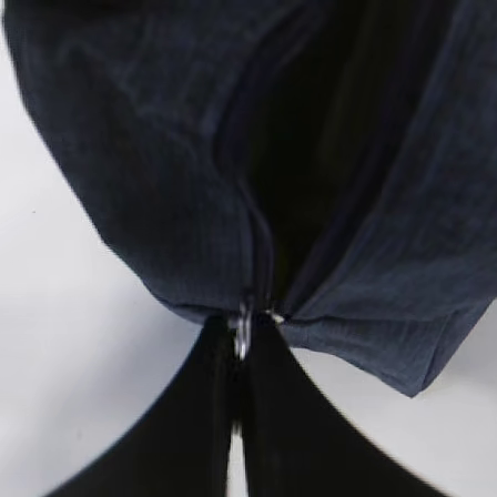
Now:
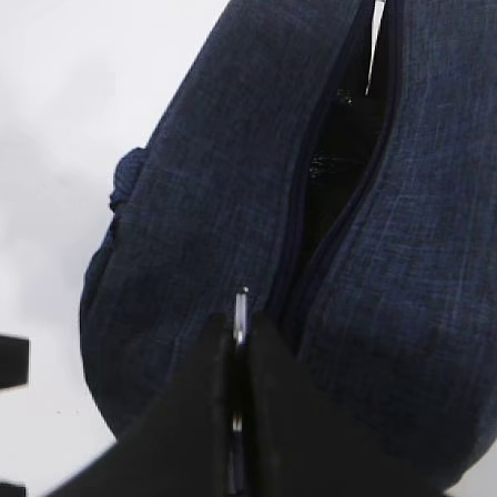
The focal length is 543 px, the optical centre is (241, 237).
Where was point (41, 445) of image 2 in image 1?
[33, 266]
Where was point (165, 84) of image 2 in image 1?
out of view
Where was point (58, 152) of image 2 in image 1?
out of view
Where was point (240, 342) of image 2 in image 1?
on the gripper
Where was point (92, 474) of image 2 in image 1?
on the gripper
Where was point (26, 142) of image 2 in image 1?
out of view
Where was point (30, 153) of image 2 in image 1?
out of view
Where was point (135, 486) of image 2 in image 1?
on the gripper
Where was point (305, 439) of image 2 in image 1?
on the gripper
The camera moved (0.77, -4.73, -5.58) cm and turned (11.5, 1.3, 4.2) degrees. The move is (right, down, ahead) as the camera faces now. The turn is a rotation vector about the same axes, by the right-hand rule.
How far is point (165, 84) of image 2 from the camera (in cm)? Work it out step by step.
In image 1: out of view, so can't triangulate
Depth ≈ 52.1 cm
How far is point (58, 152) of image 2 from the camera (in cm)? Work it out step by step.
In image 1: out of view, so can't triangulate
Depth ≈ 49.6 cm
